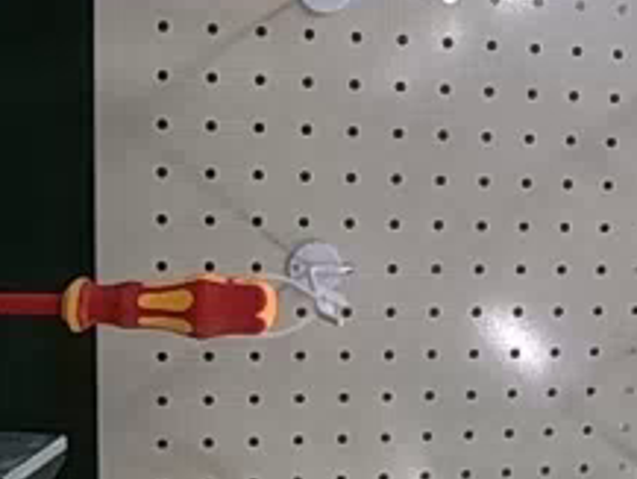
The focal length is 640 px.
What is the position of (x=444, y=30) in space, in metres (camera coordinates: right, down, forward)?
(0.079, -0.131, 0.388)

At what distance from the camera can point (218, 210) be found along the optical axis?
40.0 cm

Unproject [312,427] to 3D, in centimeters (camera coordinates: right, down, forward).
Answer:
(-0.3, 12.3, 42.7)

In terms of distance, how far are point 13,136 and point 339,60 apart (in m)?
0.20

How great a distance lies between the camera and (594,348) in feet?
1.41

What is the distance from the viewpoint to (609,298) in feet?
1.39

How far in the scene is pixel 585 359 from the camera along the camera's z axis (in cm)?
43.0

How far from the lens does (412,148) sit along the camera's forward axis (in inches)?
15.71

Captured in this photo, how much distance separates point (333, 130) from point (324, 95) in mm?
22

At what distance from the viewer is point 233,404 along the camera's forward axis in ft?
1.38

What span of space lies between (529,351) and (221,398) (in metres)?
0.21

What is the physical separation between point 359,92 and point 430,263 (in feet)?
0.39

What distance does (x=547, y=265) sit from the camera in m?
0.42

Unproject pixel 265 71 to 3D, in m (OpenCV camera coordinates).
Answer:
(-0.031, -0.102, 0.387)

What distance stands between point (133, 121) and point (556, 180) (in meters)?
0.27

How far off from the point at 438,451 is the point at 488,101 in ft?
0.78

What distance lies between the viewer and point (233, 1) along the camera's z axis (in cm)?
37.9

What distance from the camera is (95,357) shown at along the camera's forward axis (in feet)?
1.38

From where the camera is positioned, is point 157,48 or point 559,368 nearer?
point 157,48

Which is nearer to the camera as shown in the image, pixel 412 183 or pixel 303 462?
pixel 412 183

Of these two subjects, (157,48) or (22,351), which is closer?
(157,48)
